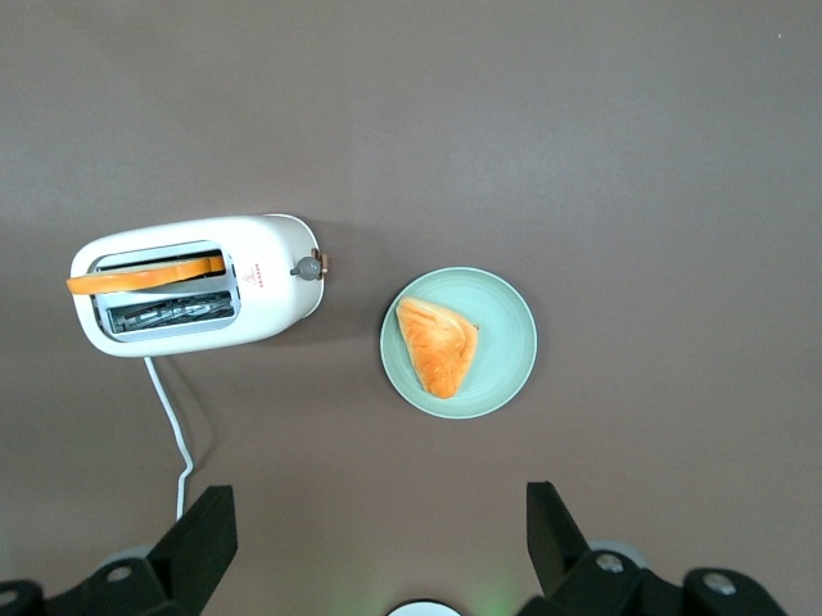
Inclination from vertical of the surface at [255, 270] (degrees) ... 86
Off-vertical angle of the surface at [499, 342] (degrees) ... 85
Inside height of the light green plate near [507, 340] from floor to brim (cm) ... 1.2
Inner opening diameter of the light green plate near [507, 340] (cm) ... 18.5
